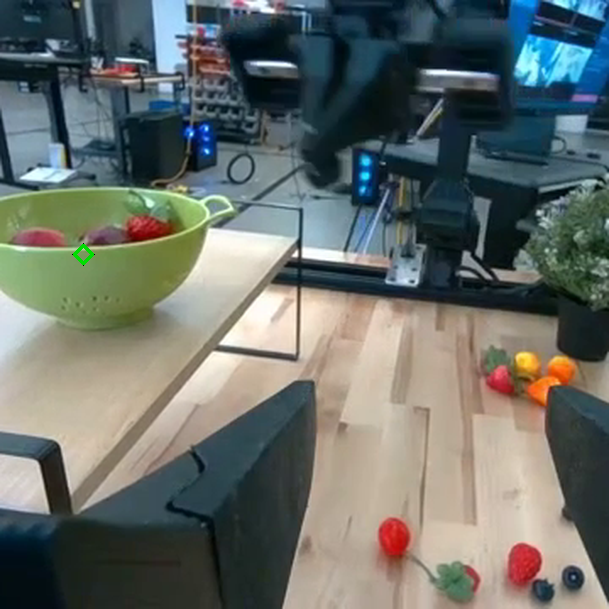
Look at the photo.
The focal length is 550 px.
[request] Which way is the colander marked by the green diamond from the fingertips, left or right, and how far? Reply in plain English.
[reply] The side-to-side move that centers the gripper on the colander marked by the green diamond is 7.0 inches left.
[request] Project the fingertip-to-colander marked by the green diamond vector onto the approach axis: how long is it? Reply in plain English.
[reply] The fingertips would draw level with the colander marked by the green diamond after a forward move of 7.9 inches.
